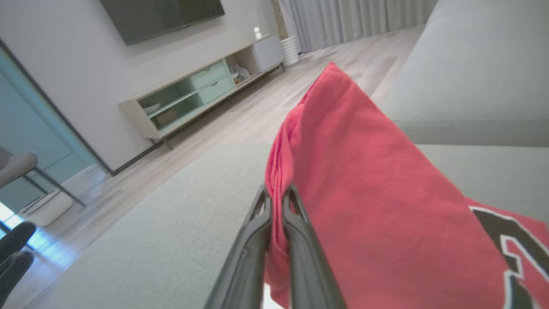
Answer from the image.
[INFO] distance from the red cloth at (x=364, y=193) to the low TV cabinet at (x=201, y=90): 2.187 m
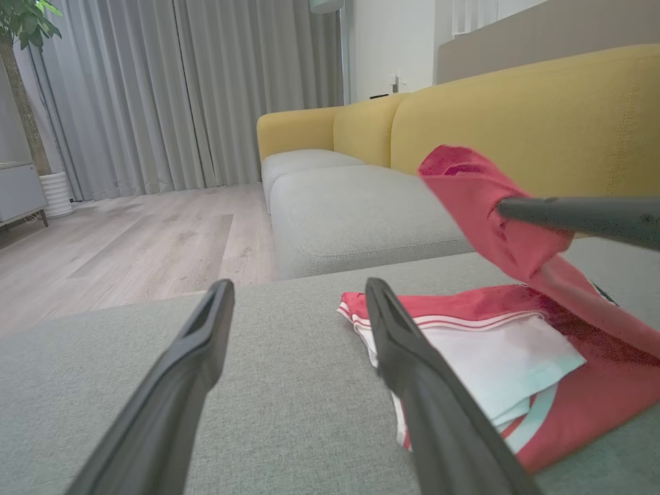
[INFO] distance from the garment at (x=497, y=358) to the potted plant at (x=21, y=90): 3.565 m
